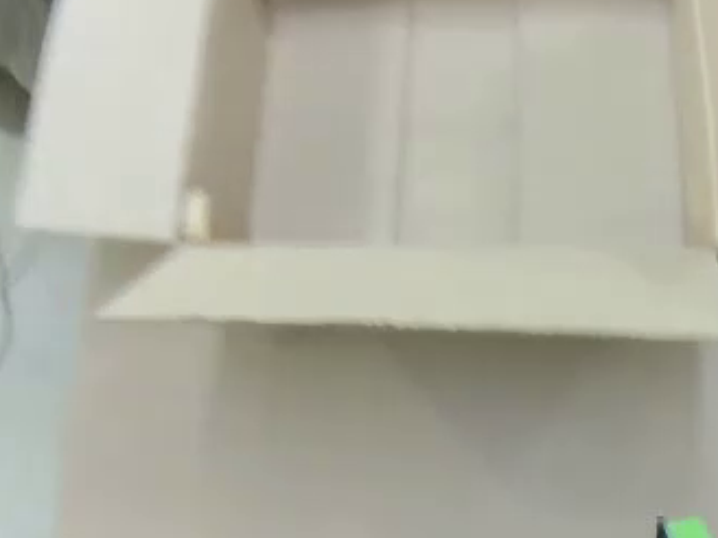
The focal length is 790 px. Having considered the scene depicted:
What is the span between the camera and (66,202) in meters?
0.53

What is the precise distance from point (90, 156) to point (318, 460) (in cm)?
27.9

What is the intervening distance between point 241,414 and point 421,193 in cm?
22.1

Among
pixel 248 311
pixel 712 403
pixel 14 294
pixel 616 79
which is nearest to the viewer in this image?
pixel 248 311

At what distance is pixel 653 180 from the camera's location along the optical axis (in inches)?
22.20

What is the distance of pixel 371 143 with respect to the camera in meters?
0.63

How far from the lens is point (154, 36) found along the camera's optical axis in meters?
0.56

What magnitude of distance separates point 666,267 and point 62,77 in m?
0.44

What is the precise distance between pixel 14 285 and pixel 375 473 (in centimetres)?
147.7

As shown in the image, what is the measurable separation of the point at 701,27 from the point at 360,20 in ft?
0.97

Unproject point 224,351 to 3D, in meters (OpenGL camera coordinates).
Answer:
(-0.107, -0.065, -0.623)

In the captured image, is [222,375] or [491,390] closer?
[491,390]

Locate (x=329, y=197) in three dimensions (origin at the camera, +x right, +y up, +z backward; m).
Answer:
(-0.023, 0.057, -0.629)

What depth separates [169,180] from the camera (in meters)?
0.54

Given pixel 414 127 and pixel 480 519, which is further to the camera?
pixel 414 127

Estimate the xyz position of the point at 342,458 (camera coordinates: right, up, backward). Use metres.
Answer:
(-0.012, -0.140, -0.576)

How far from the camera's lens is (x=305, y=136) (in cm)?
64.8

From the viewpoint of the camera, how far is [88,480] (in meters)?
0.63

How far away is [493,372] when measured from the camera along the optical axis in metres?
0.56

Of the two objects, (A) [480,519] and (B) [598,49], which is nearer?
(A) [480,519]

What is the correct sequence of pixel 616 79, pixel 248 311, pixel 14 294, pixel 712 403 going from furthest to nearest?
pixel 14 294 > pixel 616 79 > pixel 712 403 > pixel 248 311

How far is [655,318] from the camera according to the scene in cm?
35.5

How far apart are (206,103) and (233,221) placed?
98 millimetres
